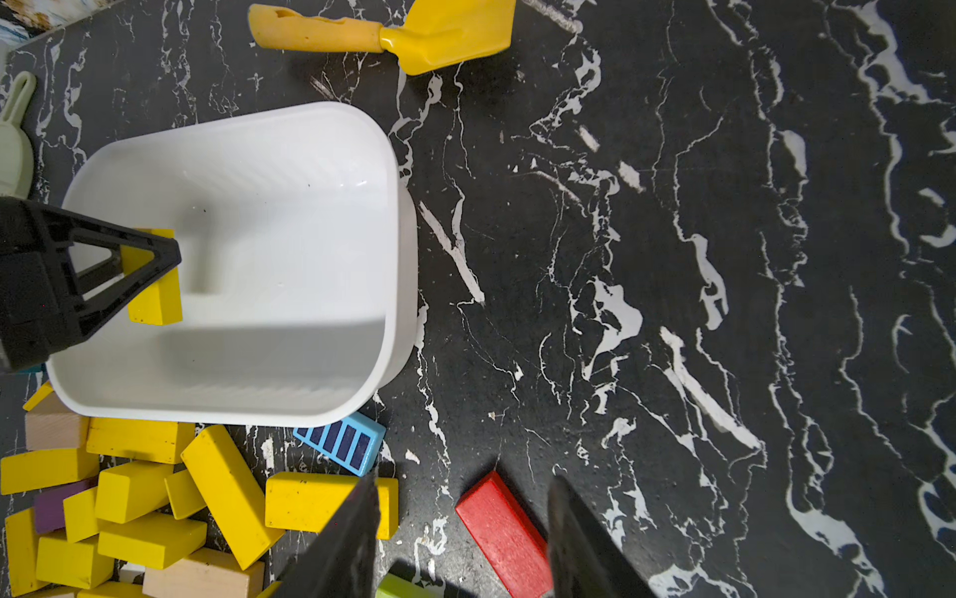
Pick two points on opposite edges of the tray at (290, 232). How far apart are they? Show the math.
Actual span ≈ 16.2 cm
Opposite edges: (227, 423), (243, 115)
Span in pixels = √((243 − 227)² + (423 − 115)²) = 308 px
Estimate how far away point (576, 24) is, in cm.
22.6
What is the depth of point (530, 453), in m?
0.205
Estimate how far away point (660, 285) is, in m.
0.198
